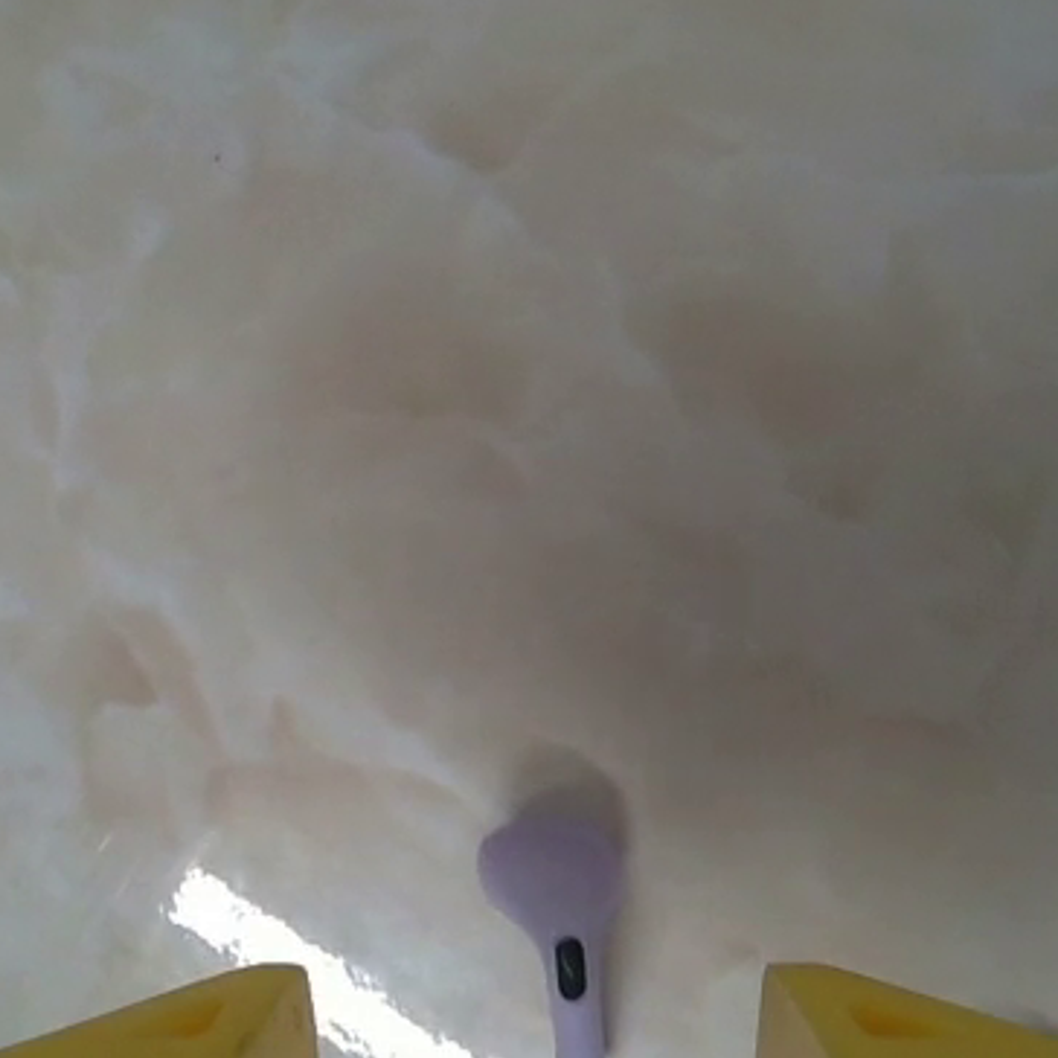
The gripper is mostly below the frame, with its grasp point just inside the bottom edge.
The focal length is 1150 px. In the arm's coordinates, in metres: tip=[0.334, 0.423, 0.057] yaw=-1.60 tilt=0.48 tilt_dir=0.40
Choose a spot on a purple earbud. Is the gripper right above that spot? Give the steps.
Purple earbud: pixel (556, 902)
Where the gripper would land: (608, 882)
Gap right in the picture ≈ -0.006 m
Gap up in the picture ≈ -0.002 m
Picture right, in the arm's axes = (cos(yaw), sin(yaw)) = (cos(-1.60), sin(-1.60)) = (-0.029, -1.000)
Picture up, in the arm's axes = (-sin(yaw), cos(yaw)) = (1.000, -0.029)
Move = gap right · picture right + gap up · picture up = -0.006 · (-0.029, -1.000) + (-0.002) · (1.000, -0.029) = (-0.002, 0.006) m
Goal = tip + move = (0.334, 0.423) + (-0.002, 0.006) = (0.332, 0.429) m
Length of the move = √((-0.002)² + 0.006²) = 0.006 m
Lined up (within 0.02 m)? 0.006 < 0.02, so yes
